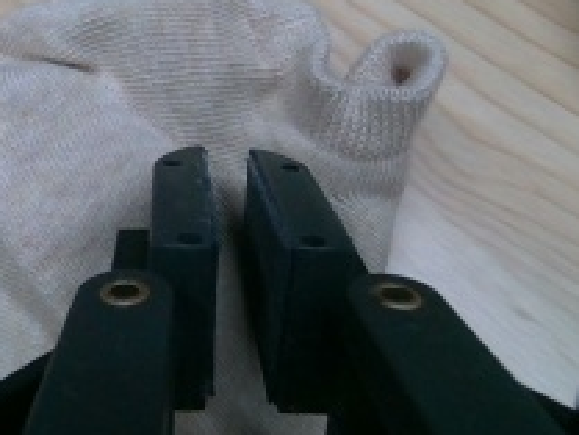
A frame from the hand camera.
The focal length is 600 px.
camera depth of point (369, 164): 10 centimeters.
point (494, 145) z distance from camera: 13 centimeters.
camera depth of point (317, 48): 10 centimeters.
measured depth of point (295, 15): 10 centimeters.
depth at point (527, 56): 14 centimeters.
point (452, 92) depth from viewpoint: 13 centimeters.
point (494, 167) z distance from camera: 13 centimeters.
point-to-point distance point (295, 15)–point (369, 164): 3 centimeters.
